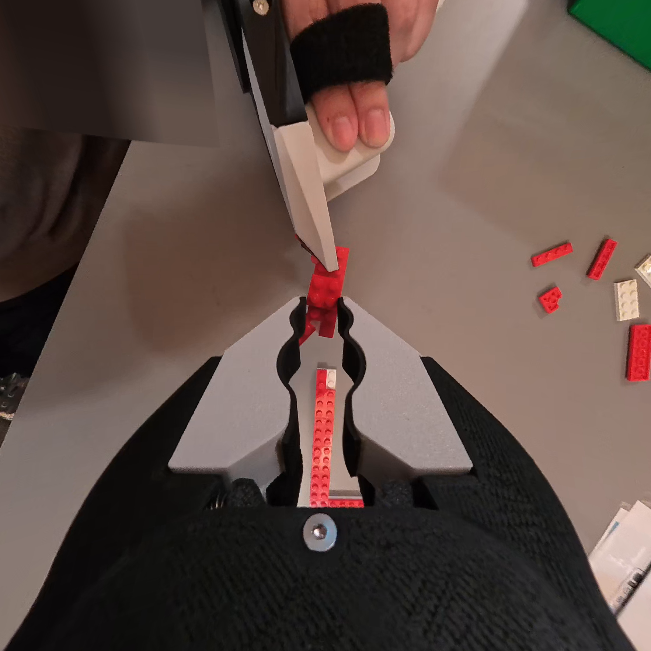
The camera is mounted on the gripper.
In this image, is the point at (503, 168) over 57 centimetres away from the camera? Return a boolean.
False
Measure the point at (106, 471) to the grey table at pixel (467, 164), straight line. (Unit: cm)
27.7
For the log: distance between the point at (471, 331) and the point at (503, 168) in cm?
12.9
